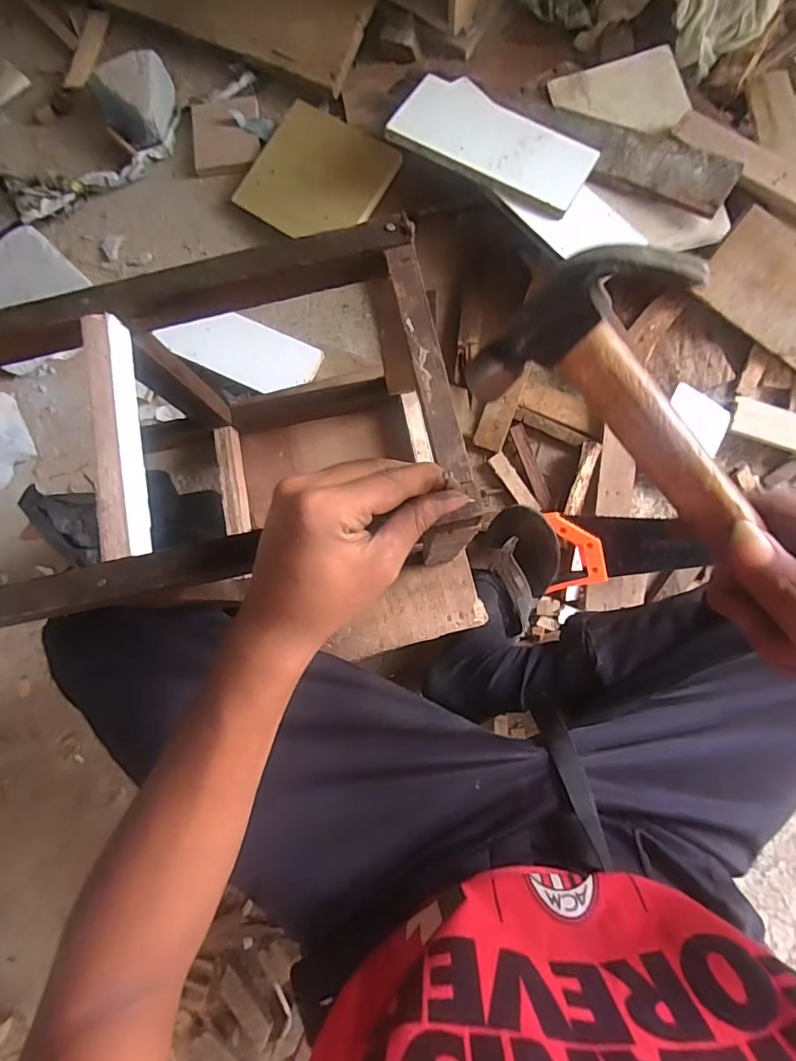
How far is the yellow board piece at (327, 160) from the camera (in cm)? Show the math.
Opposite edges: (352, 126), (285, 235)
Real size: about 20.9 cm
Apparent size = sqrt((352 - 285)^2 + (235 - 126)^2) = 128 px
Focal length: about 500 px
Depth = focal length * real size / apparent size = 500 * 20.9 / 128 = 81.6 cm
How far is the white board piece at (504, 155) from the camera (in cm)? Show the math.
Opposite edges: (404, 99), (583, 185)
Real size: about 29.1 cm
Apparent size = sqrt((583 - 404)^2 + (185 - 99)^2) = 199 px
Depth = focal length * real size / apparent size = 500 * 29.1 / 199 = 73.1 cm
